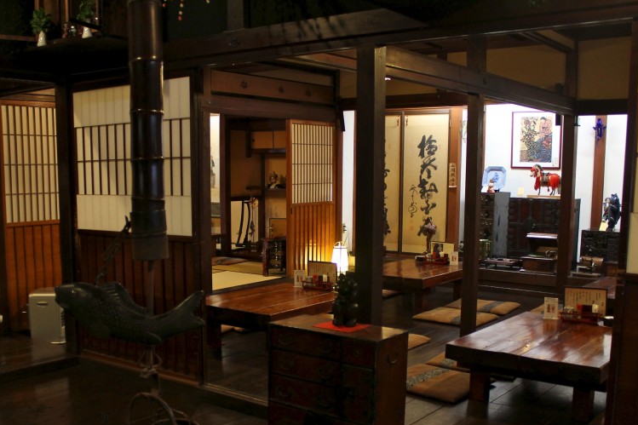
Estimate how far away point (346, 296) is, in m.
4.21
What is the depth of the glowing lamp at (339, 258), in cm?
821.1
